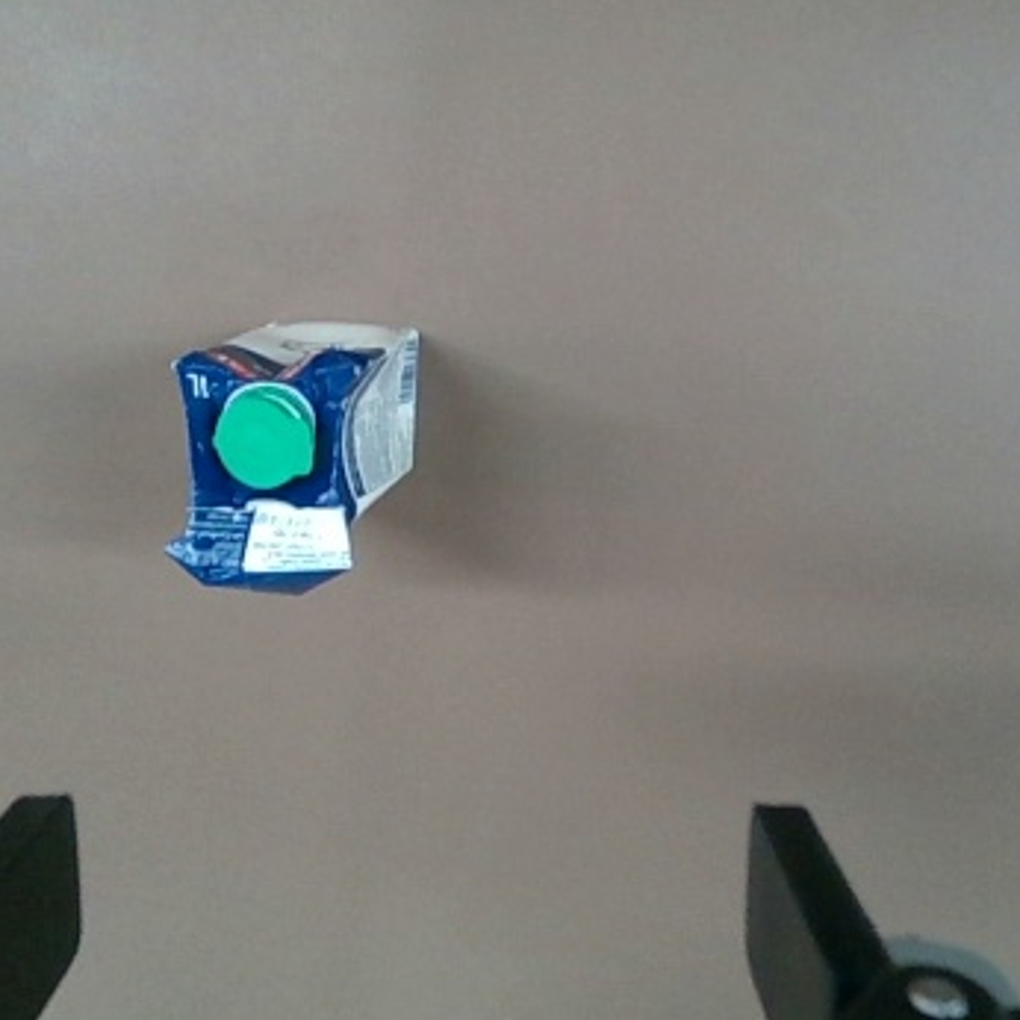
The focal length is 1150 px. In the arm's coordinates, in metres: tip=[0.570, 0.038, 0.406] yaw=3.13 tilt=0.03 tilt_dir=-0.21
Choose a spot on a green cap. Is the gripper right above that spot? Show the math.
Green cap: at (266, 425)
Where the gripper would land: (491, 446)
Offset right in the picture: about -0.065 m
Offset up in the picture: about 0.035 m
Picture right, in the arm's axes = (cos(yaw), sin(yaw)) = (cos(3.13), sin(3.13)) = (-1.000, 0.012)
Picture up, in the arm's axes = (-sin(yaw), cos(yaw)) = (-0.012, -1.000)
Move = offset right * picture right + offset up * picture up = -0.065 * (-1.000, 0.012) + 0.035 * (-0.012, -1.000) = (0.065, -0.036) m
New position = tip + move = (0.570, 0.038) + (0.065, -0.036) = (0.635, 0.002) m
Distance to move = sqrt(0.065^2 + (-0.036)^2) = 0.074 m
Lined up (within 0.02 m)? 0.074 >= 0.02, so no
